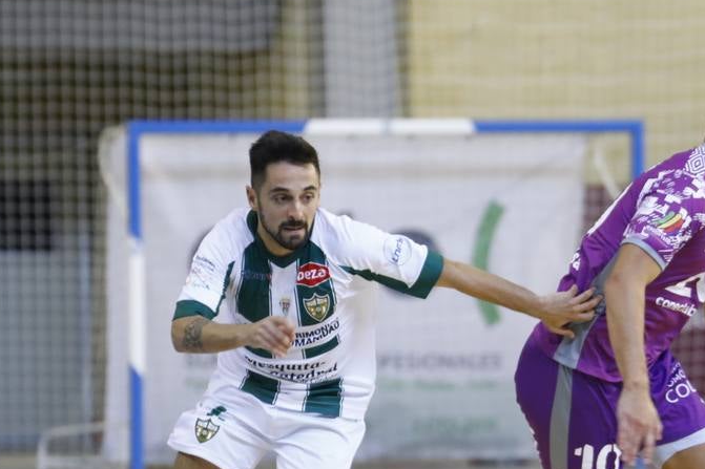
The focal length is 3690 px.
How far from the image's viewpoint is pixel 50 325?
41.5 m

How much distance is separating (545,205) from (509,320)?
97cm

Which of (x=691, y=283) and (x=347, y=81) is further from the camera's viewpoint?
(x=347, y=81)

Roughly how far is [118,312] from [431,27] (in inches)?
271

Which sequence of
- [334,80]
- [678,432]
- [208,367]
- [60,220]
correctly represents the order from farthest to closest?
[60,220], [334,80], [208,367], [678,432]

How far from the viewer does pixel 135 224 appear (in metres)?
28.4

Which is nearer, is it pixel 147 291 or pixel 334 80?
pixel 147 291

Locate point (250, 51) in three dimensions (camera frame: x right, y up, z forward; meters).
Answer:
(-1.08, 1.94, 39.26)

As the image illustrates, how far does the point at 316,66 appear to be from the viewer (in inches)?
1425

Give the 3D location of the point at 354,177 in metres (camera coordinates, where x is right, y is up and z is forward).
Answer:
(0.02, 0.45, 29.19)

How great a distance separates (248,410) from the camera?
1132 cm

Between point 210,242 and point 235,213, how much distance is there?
1.24ft

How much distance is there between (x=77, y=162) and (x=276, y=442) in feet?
100

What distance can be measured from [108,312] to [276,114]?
8.73m

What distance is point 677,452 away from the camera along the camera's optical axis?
36.8ft

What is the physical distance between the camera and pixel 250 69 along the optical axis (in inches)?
1562

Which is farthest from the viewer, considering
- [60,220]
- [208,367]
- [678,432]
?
[60,220]

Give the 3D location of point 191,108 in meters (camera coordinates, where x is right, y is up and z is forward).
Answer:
(-1.76, 1.38, 40.65)

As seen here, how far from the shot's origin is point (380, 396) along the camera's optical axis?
1147 inches

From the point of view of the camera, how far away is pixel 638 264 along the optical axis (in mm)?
10552

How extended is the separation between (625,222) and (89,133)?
30539mm

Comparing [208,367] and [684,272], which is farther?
[208,367]

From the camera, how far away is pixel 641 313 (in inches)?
412
